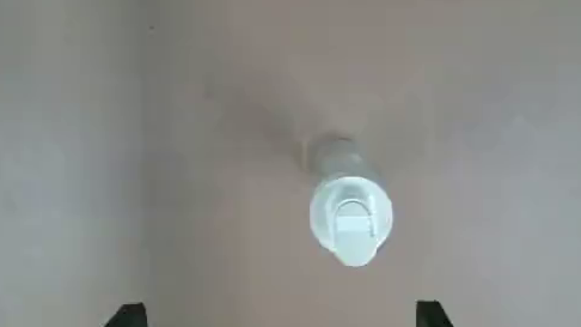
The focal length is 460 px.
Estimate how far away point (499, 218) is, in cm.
55.3
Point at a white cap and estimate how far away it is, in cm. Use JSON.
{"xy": [350, 207], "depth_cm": 30.6}
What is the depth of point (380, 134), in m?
0.544
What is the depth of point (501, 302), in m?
0.566
